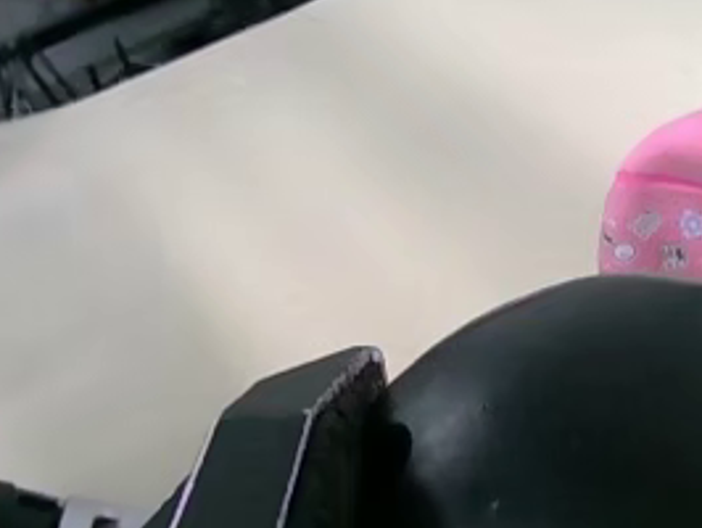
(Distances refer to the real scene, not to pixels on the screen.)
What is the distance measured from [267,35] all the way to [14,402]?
0.375 meters

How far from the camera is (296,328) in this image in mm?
529

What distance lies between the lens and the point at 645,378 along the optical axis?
79 mm

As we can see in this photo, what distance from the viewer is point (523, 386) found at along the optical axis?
0.082m

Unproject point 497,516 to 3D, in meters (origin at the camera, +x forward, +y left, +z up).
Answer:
(0.074, -0.011, -0.018)

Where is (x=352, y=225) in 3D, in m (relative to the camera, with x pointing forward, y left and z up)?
(0.583, -0.002, 0.021)

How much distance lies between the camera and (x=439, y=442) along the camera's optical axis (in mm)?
82

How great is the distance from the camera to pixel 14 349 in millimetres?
584

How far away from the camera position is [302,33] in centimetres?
79.9

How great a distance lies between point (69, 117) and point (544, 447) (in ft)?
2.470

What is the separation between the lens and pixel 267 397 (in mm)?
83

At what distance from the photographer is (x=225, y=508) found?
0.070 metres

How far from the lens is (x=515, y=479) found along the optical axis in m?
0.076

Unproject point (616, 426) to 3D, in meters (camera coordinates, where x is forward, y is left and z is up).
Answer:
(0.076, -0.020, -0.012)
